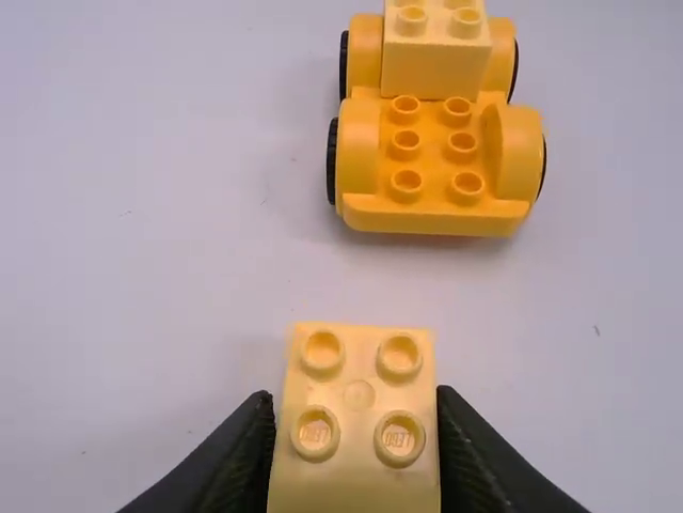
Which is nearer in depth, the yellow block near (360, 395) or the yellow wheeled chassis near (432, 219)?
the yellow block
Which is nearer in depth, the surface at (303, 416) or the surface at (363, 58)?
the surface at (303, 416)
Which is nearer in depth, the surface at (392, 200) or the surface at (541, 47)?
the surface at (392, 200)
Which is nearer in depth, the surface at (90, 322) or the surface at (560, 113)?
the surface at (90, 322)
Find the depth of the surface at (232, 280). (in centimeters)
12.3 cm
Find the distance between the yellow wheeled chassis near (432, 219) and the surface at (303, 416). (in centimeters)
6.1 cm
